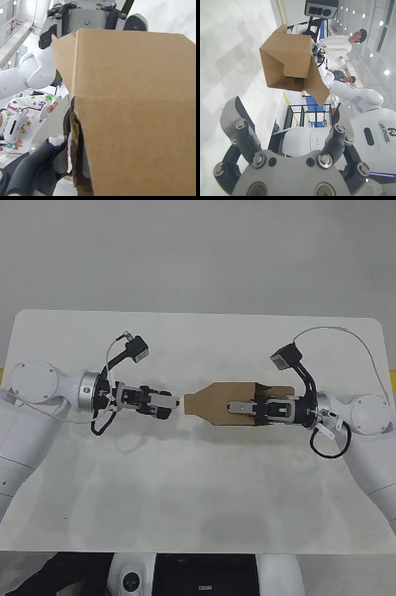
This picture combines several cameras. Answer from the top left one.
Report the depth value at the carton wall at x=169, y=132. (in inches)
2.2in

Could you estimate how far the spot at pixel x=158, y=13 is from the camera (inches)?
15.0in

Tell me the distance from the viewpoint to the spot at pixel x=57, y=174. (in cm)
8.3cm

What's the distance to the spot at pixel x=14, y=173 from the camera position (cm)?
6.7cm

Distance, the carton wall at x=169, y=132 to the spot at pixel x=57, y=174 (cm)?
5.9cm

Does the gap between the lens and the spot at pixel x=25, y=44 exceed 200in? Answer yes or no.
yes

